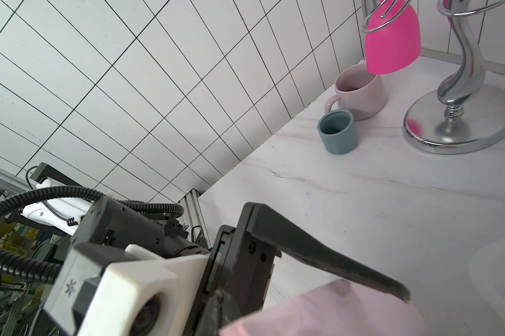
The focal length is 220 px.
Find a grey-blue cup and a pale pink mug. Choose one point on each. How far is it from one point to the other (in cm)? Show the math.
Grey-blue cup: pixel (335, 127), depth ≈ 53.0 cm
Pale pink mug: pixel (361, 95), depth ≈ 50.0 cm
Difference across the image ≈ 7.4 cm
Depth difference = 53.0 - 50.0 = 3.0 cm
Distance = sqrt(difference across the image^2 + depth difference^2) = sqrt(7.4^2 + 3.0^2) = 8.0 cm
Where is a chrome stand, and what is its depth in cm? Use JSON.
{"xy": [447, 126], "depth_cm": 41.6}
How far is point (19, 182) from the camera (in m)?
0.577
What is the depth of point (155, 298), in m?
0.090
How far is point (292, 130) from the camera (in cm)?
67.2
